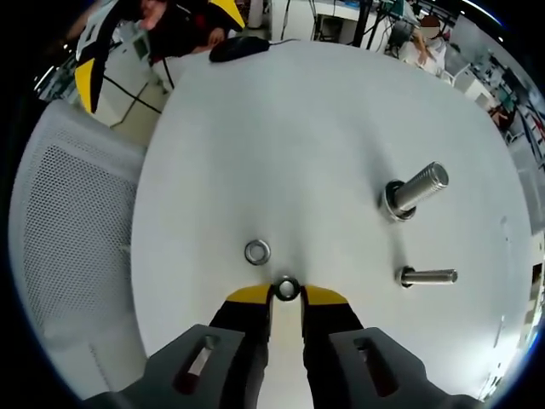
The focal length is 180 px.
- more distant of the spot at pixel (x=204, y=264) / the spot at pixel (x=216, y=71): the spot at pixel (x=216, y=71)
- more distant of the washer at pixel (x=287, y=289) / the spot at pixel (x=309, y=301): the washer at pixel (x=287, y=289)
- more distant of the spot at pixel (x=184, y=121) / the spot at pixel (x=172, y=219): the spot at pixel (x=184, y=121)
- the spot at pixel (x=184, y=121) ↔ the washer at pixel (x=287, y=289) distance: 0.211m
